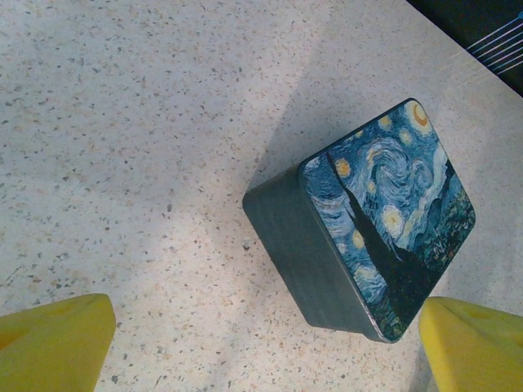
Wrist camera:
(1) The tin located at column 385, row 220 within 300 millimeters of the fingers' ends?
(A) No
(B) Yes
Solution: B
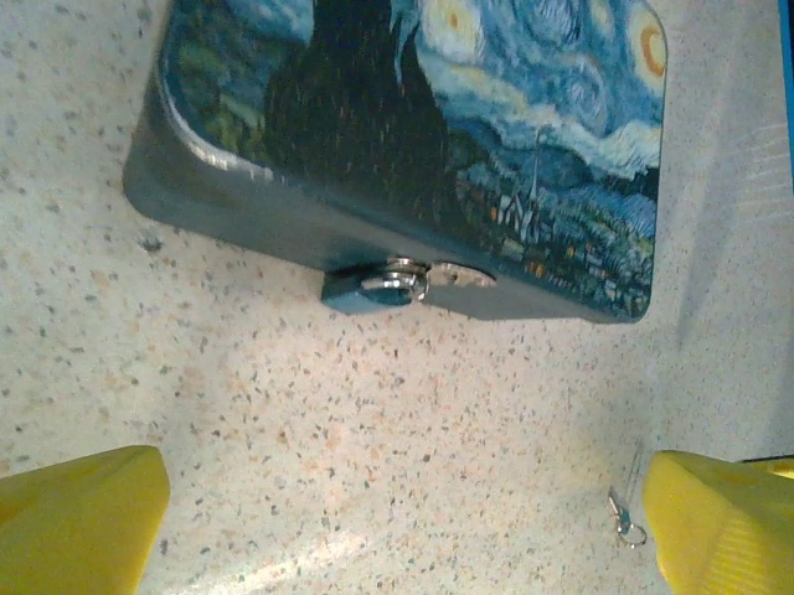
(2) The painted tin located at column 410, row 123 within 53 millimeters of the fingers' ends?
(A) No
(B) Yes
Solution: A
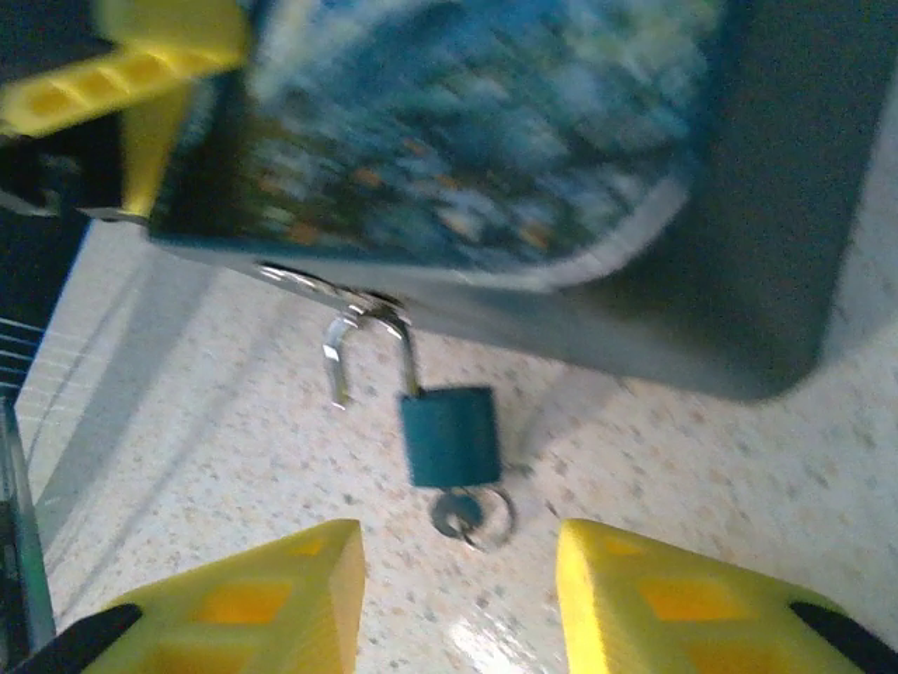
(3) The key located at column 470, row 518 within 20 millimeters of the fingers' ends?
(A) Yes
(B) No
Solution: B
